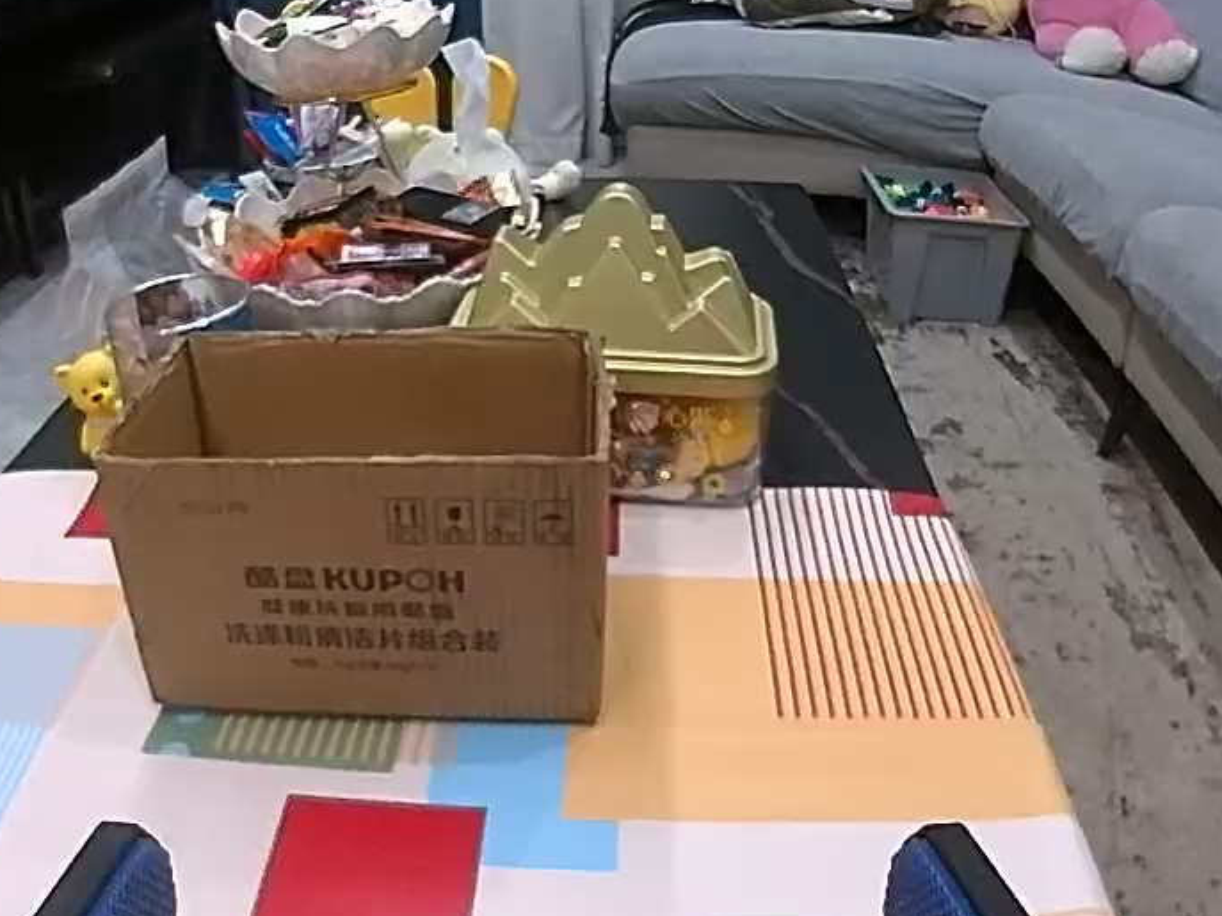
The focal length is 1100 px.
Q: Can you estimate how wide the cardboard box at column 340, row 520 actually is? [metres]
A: 0.229 m
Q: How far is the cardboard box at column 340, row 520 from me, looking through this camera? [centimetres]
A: 47.5 cm
